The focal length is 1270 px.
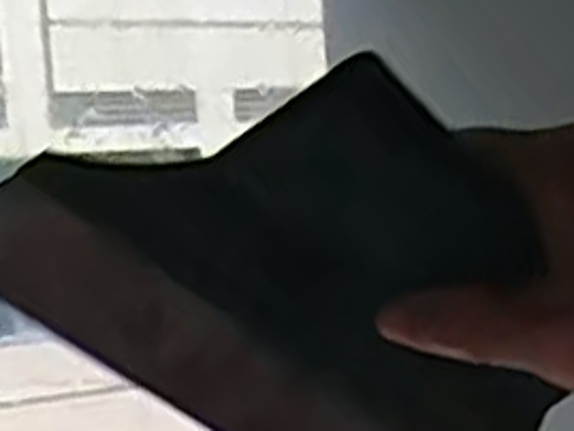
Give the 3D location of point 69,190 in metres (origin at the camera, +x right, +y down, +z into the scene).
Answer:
(-0.058, -0.007, 0.336)

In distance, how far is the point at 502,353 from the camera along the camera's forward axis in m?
0.34

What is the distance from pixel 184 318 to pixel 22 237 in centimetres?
5.5

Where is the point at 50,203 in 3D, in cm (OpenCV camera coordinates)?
(-6.3, -0.3, 33.7)

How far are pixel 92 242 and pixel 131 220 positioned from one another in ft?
0.04

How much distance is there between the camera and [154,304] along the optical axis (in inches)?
14.31

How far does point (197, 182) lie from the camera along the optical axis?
0.33 meters

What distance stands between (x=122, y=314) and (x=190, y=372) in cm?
3.0

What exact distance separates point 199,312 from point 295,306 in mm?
28

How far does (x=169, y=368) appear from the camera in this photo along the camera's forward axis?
0.38m

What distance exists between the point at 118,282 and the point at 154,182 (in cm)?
3.8

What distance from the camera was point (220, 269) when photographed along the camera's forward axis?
355 millimetres

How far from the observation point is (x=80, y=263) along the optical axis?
352 millimetres

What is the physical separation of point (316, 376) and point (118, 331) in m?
0.06

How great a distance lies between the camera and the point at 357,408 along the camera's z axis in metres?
0.39

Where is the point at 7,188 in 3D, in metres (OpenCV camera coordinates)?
(-0.074, -0.007, 0.334)

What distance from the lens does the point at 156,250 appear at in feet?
1.15

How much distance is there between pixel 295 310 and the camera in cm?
36.5
